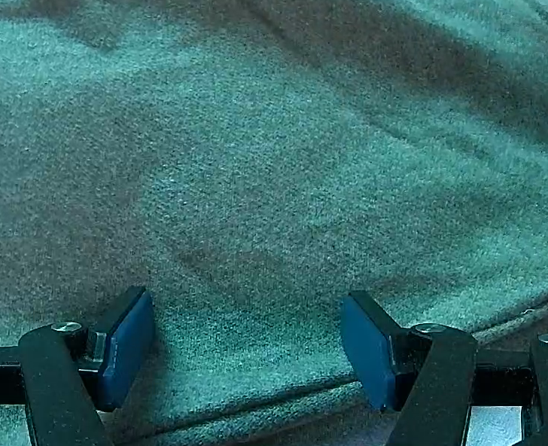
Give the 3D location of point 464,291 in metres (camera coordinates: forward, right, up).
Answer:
(0.169, 0.059, -0.022)

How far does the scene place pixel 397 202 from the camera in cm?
18.5

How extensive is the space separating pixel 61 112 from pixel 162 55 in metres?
0.05

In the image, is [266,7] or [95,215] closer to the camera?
[95,215]

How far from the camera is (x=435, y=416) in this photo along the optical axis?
0.08m

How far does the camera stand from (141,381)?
13.5cm

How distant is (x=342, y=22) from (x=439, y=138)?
0.06m

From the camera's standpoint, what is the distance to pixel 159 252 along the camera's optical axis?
16.2 cm

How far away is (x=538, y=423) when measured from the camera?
74 mm

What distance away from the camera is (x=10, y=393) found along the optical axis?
0.09 meters

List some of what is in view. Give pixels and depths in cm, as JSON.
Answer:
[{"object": "limp grey pants", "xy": [213, 129], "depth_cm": 18.7}]

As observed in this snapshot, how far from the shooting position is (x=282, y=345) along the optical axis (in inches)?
6.07

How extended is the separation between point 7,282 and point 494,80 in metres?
0.20

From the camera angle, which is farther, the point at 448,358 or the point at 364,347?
the point at 364,347

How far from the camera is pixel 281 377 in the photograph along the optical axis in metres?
0.14

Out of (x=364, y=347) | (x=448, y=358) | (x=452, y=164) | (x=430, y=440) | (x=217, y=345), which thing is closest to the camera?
(x=430, y=440)

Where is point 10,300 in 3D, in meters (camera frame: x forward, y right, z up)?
(0.144, -0.072, -0.023)

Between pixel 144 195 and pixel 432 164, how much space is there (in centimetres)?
10.1
